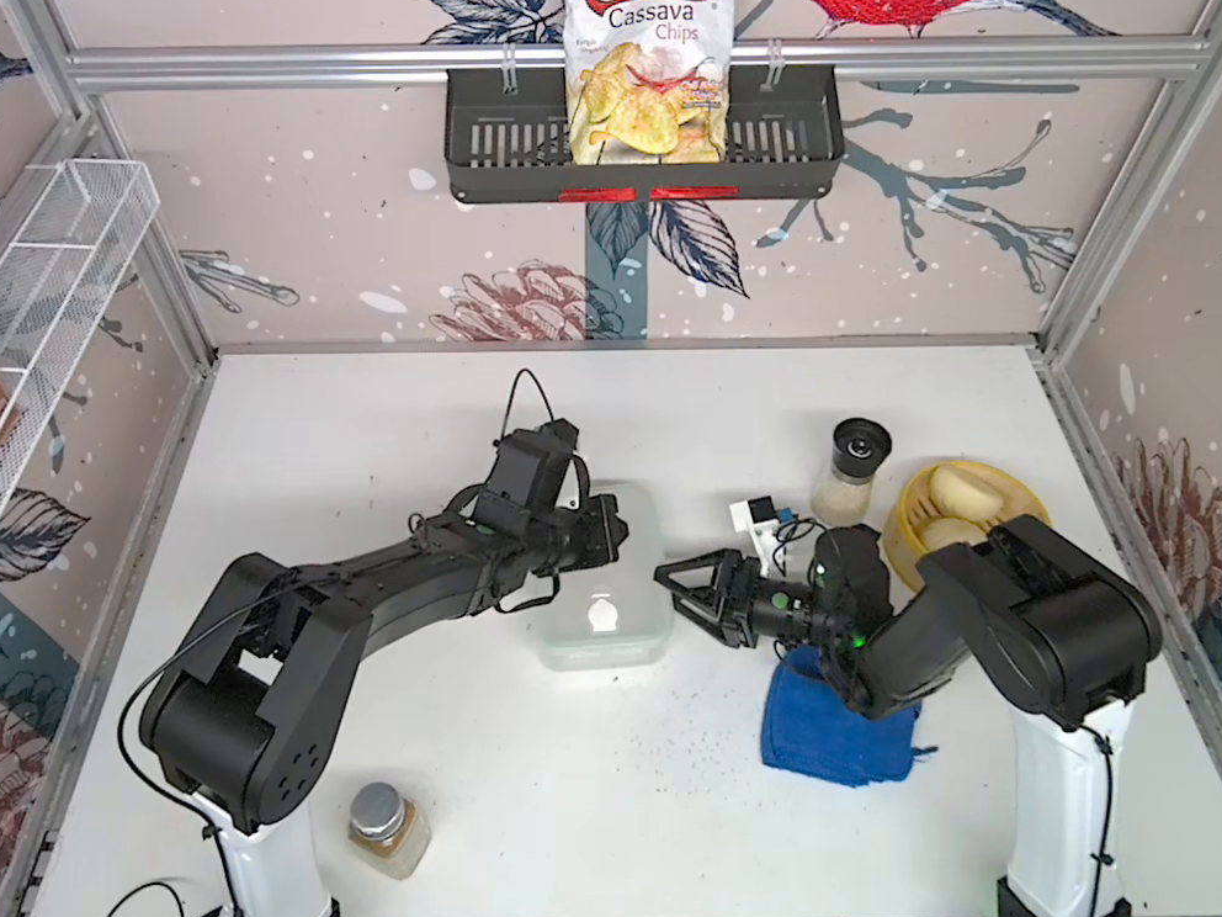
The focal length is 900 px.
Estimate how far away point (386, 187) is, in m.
1.101
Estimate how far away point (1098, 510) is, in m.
1.073
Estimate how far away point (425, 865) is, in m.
0.811
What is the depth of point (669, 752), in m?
0.879
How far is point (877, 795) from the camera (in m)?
0.850
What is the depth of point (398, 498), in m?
1.074
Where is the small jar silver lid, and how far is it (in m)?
(378, 811), 0.740 m
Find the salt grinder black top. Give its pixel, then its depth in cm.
(861, 446), 97.7 cm
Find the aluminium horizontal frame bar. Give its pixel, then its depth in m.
(115, 65), 0.956 m
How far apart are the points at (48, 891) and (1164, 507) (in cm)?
124.1
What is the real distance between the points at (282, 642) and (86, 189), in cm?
63.9
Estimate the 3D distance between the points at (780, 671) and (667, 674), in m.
0.116
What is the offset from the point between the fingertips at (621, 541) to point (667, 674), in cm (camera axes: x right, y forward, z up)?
4.7, -1.6, -13.6
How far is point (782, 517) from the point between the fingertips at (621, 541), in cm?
17.0
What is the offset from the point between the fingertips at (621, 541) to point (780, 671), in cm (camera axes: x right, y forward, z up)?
16.1, -3.3, -12.8
